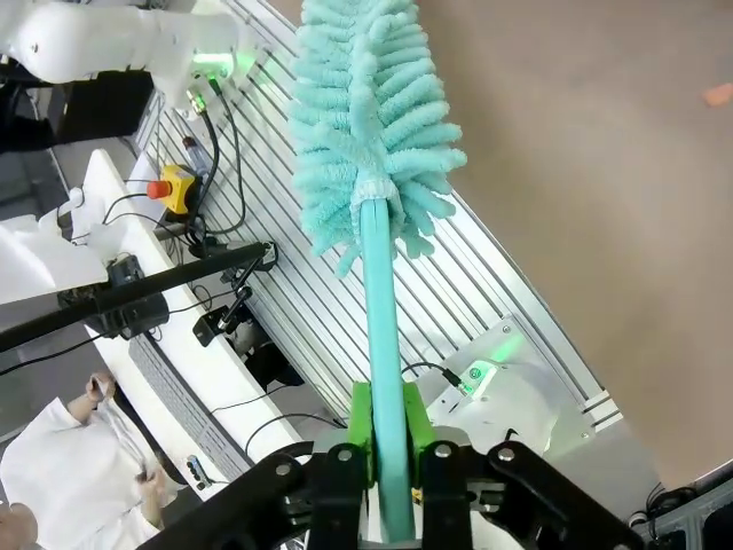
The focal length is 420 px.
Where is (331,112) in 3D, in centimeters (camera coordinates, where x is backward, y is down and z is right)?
(-14.6, -6.4, -0.8)

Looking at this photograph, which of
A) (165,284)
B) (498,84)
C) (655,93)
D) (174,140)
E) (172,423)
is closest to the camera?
(655,93)

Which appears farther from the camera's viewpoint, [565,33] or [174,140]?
[174,140]

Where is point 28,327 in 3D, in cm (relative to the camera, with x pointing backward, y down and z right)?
(-31.1, 3.8, -31.0)

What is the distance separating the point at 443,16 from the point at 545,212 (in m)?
0.22

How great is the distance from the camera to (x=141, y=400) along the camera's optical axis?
1058mm

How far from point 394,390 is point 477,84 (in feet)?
1.14

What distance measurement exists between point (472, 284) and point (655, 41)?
1.314 ft

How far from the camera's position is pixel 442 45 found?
36.6 centimetres

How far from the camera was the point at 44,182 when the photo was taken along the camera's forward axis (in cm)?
254.5

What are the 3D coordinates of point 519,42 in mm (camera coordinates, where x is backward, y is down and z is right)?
(-323, -227, 154)

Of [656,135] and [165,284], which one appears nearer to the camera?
[656,135]

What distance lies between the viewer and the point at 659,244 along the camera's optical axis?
1.011 ft

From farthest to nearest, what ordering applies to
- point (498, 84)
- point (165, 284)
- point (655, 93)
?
1. point (165, 284)
2. point (498, 84)
3. point (655, 93)

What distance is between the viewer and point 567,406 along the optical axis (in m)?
0.52

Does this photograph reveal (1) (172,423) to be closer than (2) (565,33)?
No

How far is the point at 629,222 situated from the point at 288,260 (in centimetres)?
54.6

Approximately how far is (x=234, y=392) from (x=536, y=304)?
1.846 feet

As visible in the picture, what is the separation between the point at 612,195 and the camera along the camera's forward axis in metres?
0.32

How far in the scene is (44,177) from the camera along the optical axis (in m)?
2.55

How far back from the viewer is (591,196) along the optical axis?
0.34 m

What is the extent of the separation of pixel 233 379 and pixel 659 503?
4.816 ft

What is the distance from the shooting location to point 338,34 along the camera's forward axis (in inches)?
5.93
